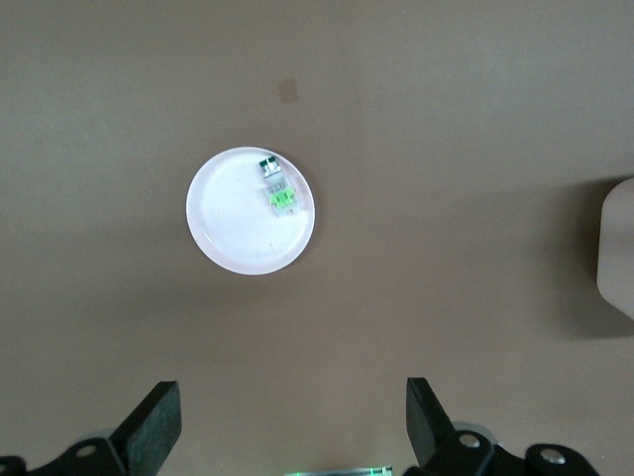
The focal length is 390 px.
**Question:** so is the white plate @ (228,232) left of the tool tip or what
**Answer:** Yes

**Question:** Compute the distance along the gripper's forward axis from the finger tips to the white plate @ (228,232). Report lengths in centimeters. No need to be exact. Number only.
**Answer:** 42

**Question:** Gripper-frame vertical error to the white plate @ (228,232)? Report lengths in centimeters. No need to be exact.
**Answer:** up by 4

